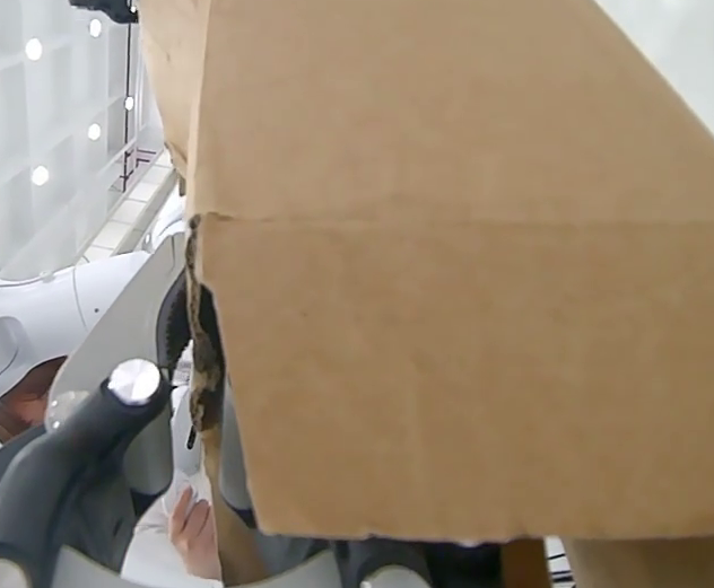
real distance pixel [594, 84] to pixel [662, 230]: 26 millimeters
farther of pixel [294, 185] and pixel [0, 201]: pixel [0, 201]
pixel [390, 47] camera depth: 84 millimeters
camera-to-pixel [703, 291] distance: 71 millimeters
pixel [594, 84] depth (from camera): 85 millimeters
